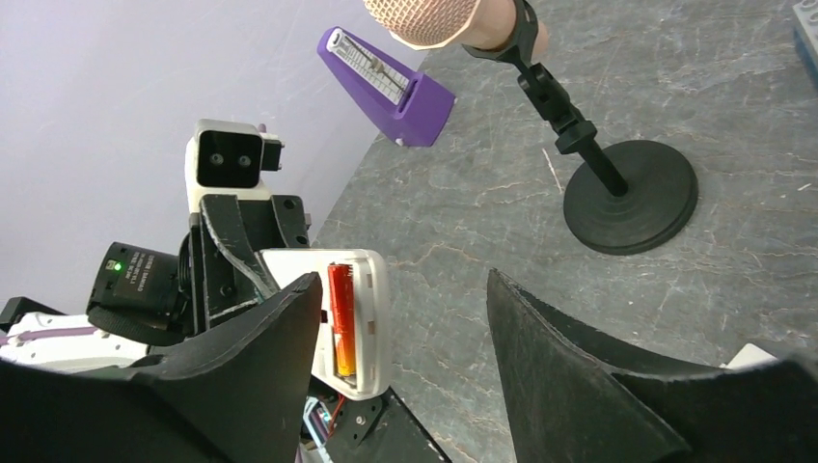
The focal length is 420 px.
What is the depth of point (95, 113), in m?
0.565
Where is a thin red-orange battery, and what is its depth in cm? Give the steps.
Pixel: (341, 296)
Edges: (340, 264), (344, 376)
Apparent span = √((344 − 340)² + (376 − 264)²) = 112 px
Real span ≈ 4.2 cm
Depth = focal length × real span / apparent span = 420 × 4.2 / 112 = 15.8 cm
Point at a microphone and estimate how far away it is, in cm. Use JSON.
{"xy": [427, 24], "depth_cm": 16.4}
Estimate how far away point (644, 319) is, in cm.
34.2
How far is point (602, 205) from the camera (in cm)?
38.6
